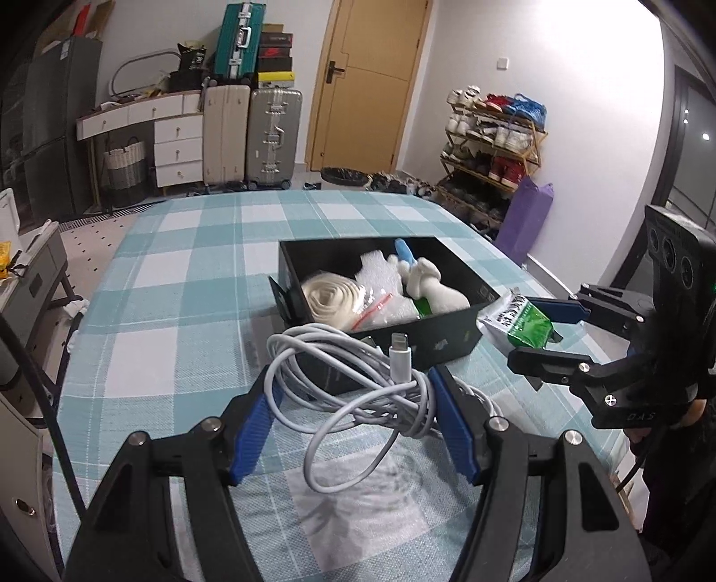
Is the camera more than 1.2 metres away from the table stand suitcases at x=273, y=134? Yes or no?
Yes.
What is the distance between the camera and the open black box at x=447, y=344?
0.232 metres.
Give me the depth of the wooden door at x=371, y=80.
1.880 metres.
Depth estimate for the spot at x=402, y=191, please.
1.928 metres.
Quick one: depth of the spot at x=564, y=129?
1.009 metres.
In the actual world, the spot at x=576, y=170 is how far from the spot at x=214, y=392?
1.764 metres.
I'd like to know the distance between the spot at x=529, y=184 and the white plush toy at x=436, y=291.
1.355 metres.
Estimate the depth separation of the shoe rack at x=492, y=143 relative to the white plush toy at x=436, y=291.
1.019 metres.
